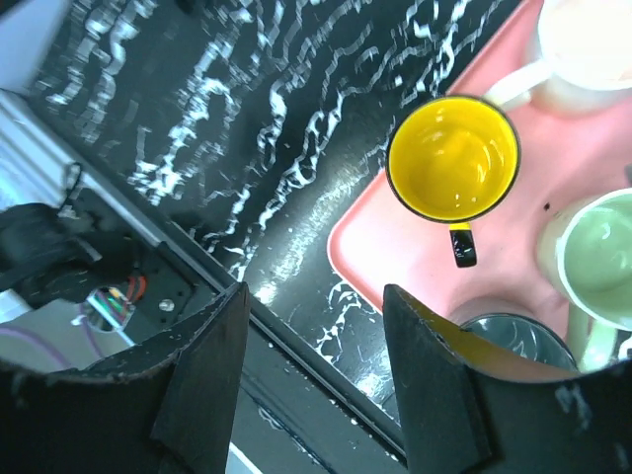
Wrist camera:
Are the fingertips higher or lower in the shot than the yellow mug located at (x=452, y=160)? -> lower
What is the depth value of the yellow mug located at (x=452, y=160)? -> 0.336m
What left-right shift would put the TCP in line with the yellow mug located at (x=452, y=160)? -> 0.118m right
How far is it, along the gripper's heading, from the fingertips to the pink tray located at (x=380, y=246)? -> 0.151m
